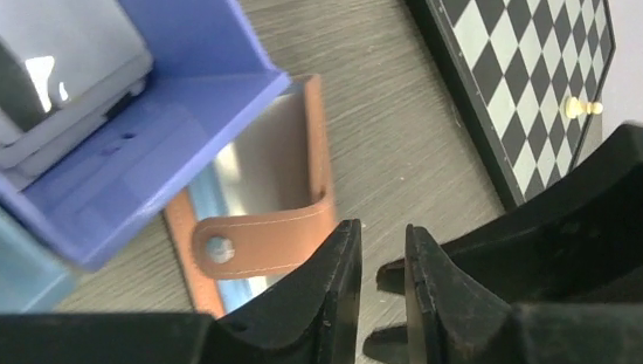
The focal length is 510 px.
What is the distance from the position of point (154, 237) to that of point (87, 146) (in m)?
0.052

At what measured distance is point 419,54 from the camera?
323mm

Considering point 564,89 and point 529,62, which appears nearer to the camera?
point 529,62

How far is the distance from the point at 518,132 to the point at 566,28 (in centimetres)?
14.0

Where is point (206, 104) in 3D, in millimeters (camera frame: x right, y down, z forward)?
(-33, -23, 155)

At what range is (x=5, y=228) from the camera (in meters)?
0.110

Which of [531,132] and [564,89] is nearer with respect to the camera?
[531,132]

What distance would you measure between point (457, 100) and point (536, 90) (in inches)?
4.35

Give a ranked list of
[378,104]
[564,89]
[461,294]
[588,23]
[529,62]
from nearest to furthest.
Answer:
[461,294] → [378,104] → [529,62] → [564,89] → [588,23]

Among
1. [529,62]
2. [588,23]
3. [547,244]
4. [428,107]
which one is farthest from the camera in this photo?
[588,23]

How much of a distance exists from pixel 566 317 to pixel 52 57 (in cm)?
16.5

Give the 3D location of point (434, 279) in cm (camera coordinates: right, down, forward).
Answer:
(2.2, 1.9, 9.5)

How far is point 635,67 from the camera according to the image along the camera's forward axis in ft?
1.992

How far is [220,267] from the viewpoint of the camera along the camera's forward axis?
0.580 feet

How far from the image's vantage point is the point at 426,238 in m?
0.124

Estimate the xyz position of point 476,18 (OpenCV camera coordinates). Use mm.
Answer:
(106, -112, 331)

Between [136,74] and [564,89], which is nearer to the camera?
[136,74]

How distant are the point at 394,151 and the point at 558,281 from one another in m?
0.148

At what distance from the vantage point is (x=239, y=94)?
149 mm

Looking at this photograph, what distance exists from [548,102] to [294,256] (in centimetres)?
35.7

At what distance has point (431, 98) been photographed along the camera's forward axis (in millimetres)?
339

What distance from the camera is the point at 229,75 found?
16.2 centimetres

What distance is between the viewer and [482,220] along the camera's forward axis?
41.3 cm
